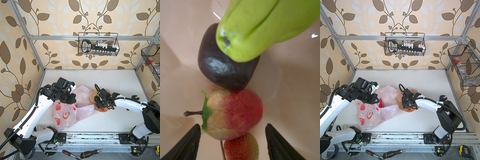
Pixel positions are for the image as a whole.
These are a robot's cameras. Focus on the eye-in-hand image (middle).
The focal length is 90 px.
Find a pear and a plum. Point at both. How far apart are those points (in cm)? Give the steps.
Pear: at (261, 27), depth ≈ 5.1 cm
Plum: at (223, 69), depth ≈ 7.9 cm
Offset across the image ≈ 3.1 cm
Depth offset = 7.9 − 5.1 = 2.8 cm
Total distance = √(offset across the image² + depth offset²) = √(3.1² + 2.8²) = 4.2 cm
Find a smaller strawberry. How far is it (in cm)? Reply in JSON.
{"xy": [241, 146], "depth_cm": 10.2}
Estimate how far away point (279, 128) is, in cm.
12.6
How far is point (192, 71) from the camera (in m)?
0.117
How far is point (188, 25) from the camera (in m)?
0.095
